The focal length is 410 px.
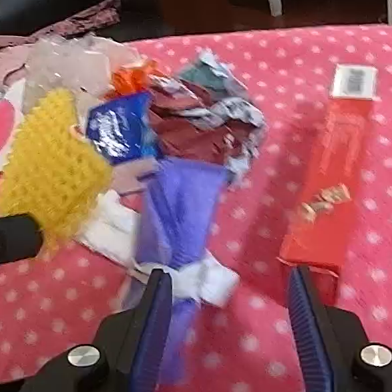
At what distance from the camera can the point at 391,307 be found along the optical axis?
0.520 feet

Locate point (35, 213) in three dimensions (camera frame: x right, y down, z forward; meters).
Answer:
(-0.068, 0.008, 0.164)

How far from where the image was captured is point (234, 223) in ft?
0.709

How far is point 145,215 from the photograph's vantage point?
17.6 centimetres

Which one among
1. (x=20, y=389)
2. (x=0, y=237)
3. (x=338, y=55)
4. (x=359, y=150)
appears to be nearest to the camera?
(x=20, y=389)

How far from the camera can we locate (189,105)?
0.650 ft

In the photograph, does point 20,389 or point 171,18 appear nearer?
point 20,389

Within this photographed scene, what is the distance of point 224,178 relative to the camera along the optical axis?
0.190m

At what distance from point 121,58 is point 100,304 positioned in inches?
7.09

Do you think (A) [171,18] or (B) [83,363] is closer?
(B) [83,363]

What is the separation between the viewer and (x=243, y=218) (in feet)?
0.711

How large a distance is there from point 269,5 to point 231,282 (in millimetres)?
1604

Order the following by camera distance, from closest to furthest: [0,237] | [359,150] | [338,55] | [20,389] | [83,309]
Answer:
[20,389], [0,237], [359,150], [83,309], [338,55]

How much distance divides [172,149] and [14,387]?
0.502ft

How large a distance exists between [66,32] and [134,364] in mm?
905

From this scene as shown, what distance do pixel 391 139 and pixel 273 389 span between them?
0.519 ft

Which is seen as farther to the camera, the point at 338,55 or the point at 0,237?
the point at 338,55

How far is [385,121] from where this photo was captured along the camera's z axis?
23.6 cm

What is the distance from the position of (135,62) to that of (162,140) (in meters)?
0.105

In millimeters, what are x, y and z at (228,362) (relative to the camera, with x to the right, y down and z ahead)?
(13, 70, 164)

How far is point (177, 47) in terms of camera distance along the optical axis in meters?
0.345

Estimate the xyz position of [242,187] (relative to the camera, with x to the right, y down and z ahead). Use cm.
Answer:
(2.6, -0.5, 23.1)

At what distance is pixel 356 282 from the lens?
172mm
